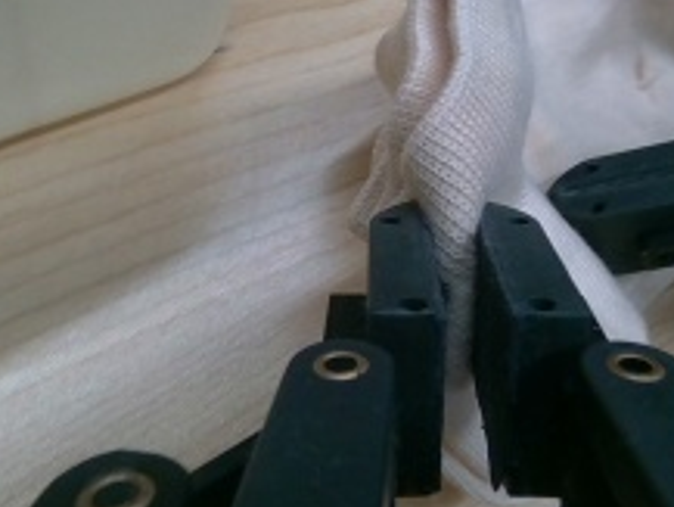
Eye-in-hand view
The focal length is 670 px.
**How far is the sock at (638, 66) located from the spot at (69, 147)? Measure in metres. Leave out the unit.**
0.155

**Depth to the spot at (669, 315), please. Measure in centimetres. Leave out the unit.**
16.0

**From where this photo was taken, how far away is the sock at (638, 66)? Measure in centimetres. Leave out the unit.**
18.9

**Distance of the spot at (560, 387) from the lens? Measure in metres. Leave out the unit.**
0.074

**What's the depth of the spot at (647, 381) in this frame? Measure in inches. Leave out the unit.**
2.6

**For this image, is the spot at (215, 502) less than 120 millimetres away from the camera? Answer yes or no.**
yes

